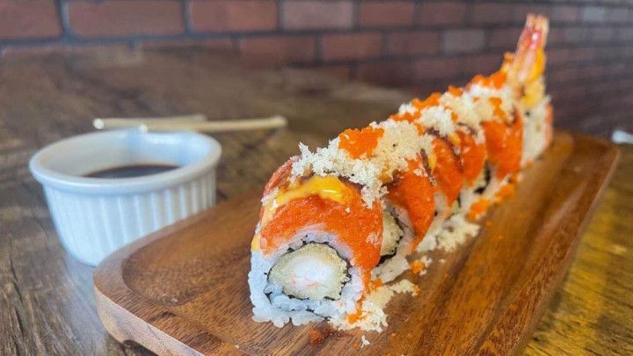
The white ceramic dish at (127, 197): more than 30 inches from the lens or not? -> No
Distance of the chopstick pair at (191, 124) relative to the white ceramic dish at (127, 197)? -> Somewhere around 4.3 inches.
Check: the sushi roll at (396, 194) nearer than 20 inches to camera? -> Yes
